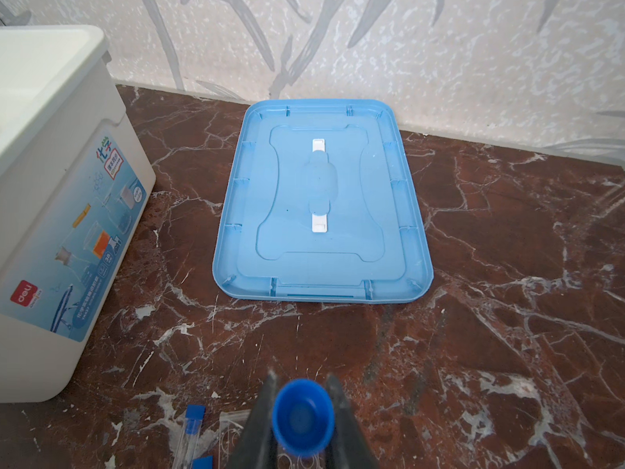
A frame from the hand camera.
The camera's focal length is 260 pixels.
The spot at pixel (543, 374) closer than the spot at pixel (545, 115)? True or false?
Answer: True
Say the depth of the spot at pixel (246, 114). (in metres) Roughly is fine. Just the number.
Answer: 0.44
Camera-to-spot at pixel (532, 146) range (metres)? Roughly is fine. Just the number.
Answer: 0.46
